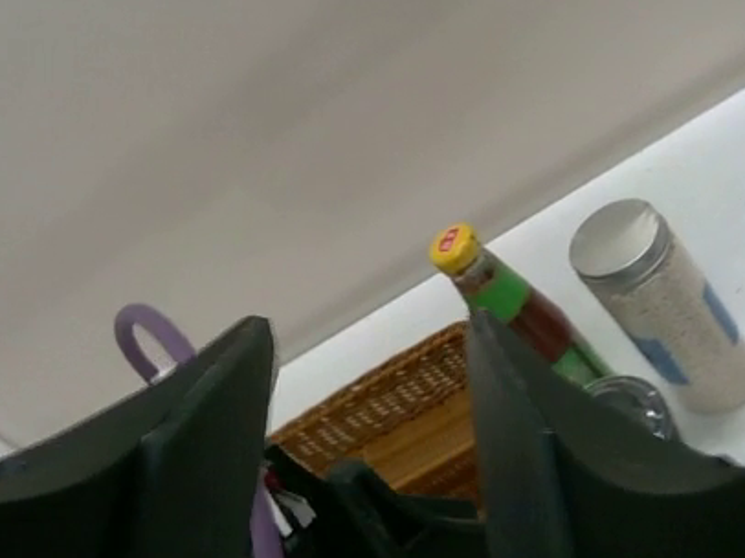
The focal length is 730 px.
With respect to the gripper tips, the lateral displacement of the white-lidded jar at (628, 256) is 136 mm to the right.
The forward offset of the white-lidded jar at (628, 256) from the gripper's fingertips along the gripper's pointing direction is 165 mm.
